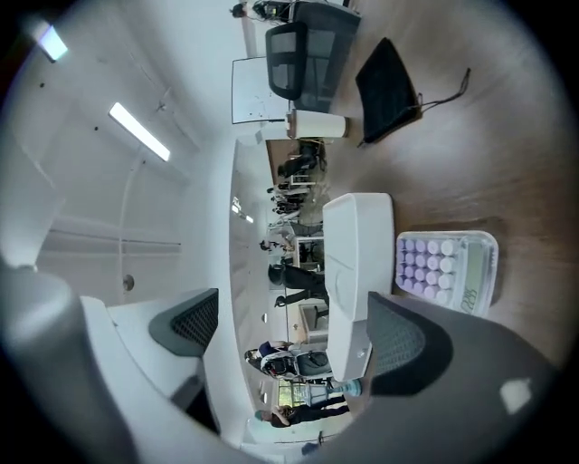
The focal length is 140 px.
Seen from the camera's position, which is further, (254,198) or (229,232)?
(254,198)

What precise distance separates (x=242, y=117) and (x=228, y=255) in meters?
2.468

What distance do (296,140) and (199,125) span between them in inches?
100.41

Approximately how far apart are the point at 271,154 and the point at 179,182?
2793 mm

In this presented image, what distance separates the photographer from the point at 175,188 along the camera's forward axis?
2464 mm

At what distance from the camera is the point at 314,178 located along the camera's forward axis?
3688mm

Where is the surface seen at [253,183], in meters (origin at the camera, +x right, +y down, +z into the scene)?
(-1.402, -1.736, 5.032)

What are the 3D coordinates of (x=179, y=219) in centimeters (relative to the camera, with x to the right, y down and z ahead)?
(-254.3, -20.0, 263.6)

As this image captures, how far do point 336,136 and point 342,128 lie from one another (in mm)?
31

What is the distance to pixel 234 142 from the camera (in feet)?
9.624

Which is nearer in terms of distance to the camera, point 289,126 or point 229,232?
point 289,126

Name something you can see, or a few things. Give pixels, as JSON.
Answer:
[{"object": "calculator", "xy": [448, 271]}]

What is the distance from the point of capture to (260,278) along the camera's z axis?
16.736 feet

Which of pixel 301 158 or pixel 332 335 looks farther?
pixel 301 158

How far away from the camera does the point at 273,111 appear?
1625 mm

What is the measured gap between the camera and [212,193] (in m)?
2.760

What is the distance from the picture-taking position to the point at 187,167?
273.8 centimetres

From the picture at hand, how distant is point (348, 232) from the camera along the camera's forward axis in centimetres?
24.4
